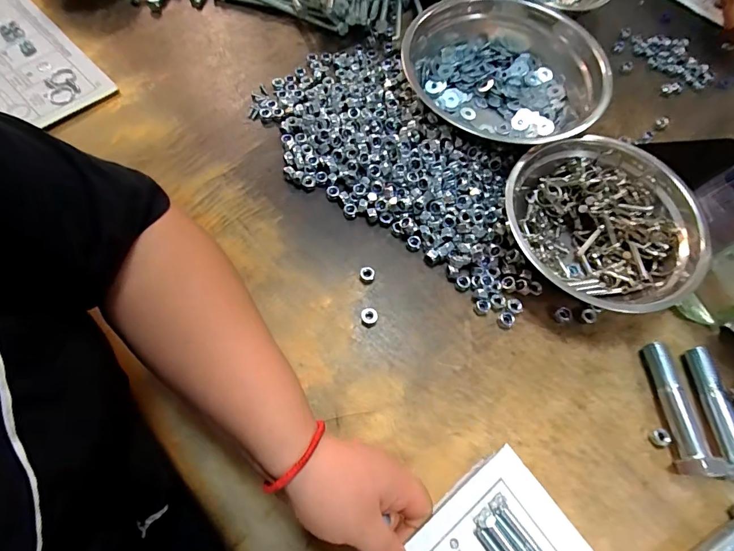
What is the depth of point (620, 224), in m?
0.428
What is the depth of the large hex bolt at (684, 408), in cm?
39.8
